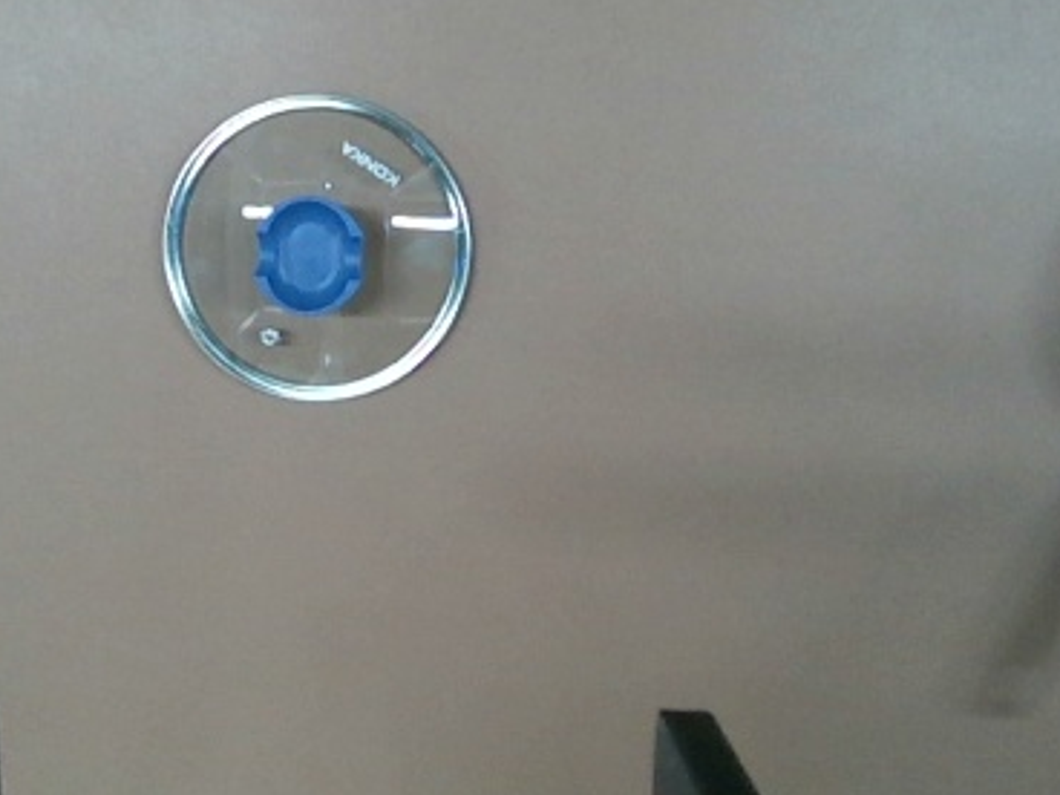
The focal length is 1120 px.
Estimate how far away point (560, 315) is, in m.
0.64
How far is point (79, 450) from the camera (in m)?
0.66
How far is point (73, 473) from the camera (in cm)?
65.9
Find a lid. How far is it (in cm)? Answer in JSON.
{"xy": [321, 252], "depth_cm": 57.8}
